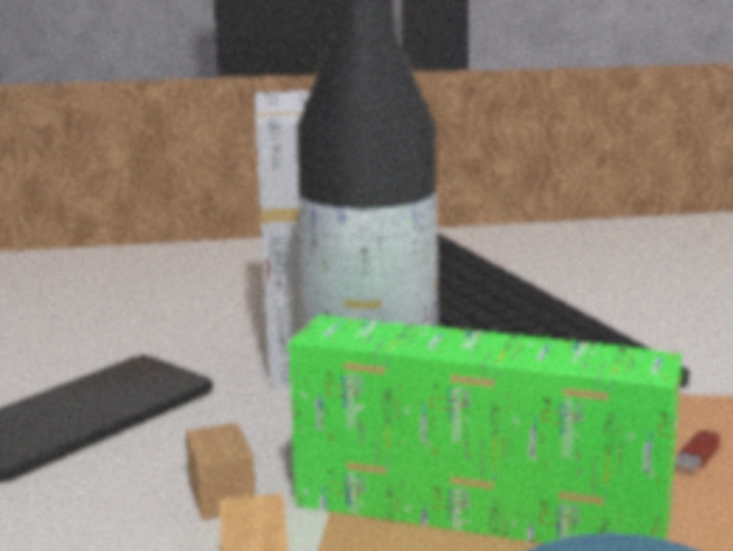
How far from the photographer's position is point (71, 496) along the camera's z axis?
641 mm

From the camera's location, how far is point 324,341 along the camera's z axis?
1.929 ft

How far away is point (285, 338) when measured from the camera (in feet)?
2.471

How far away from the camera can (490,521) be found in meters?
0.583

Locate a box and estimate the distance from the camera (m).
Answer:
(484, 431), 0.568 m

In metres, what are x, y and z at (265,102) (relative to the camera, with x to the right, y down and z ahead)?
(-0.065, -0.112, 0.764)

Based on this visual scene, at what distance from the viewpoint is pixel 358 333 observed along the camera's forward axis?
597mm

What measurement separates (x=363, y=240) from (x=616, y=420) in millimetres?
163

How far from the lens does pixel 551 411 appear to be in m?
0.553

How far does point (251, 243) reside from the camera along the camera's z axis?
1.057m

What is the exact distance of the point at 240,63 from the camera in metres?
1.696

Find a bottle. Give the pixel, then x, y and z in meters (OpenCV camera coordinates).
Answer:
(366,150), at (0.001, -0.064, 0.598)

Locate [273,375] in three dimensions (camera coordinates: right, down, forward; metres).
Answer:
(-0.059, 0.064, 0.761)
